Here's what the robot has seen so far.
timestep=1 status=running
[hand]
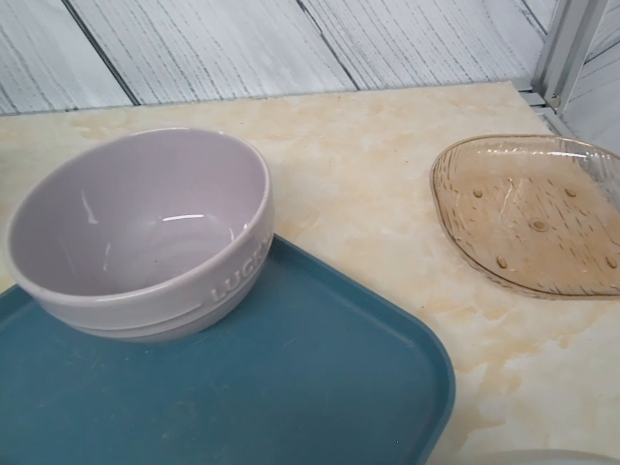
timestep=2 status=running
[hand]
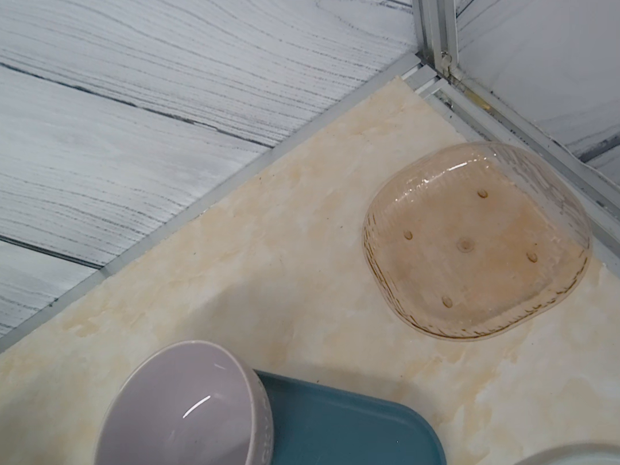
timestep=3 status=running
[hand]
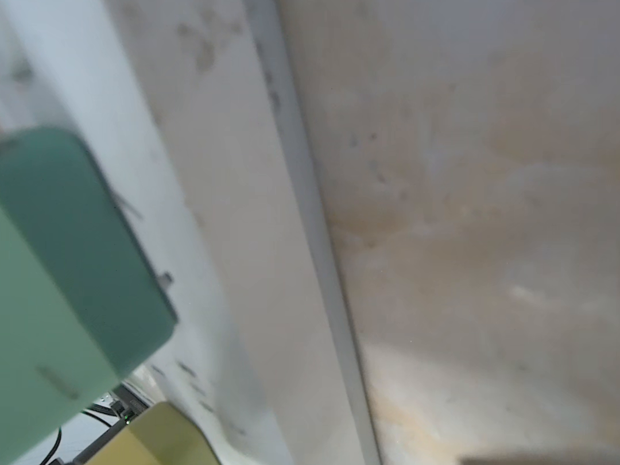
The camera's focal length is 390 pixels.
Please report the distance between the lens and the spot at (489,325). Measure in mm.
Seen from the camera, the spot at (489,325) lies at a depth of 60 mm.

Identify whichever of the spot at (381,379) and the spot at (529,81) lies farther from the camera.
Seen from the camera, of the spot at (381,379) and the spot at (529,81) the further one is the spot at (381,379).

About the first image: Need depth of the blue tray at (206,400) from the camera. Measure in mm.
The blue tray at (206,400) has a depth from the camera of 175 mm.

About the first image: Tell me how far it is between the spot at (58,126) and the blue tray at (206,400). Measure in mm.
From the spot at (58,126) to the blue tray at (206,400) it is 294 mm.

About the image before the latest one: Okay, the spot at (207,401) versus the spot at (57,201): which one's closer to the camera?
Of the two, the spot at (207,401) and the spot at (57,201), the one nearest the camera is the spot at (207,401).

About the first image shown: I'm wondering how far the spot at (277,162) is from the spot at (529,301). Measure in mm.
A string stretched from the spot at (529,301) to the spot at (277,162) would measure 195 mm.

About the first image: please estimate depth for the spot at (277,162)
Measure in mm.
The camera sees the spot at (277,162) at a depth of 302 mm.

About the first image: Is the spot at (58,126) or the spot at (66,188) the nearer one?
Comparing the spot at (58,126) and the spot at (66,188), the smaller distance from the camera belongs to the spot at (66,188).

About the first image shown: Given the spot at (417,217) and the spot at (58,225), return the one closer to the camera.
Between the spot at (417,217) and the spot at (58,225), the lens is nearest to the spot at (58,225).

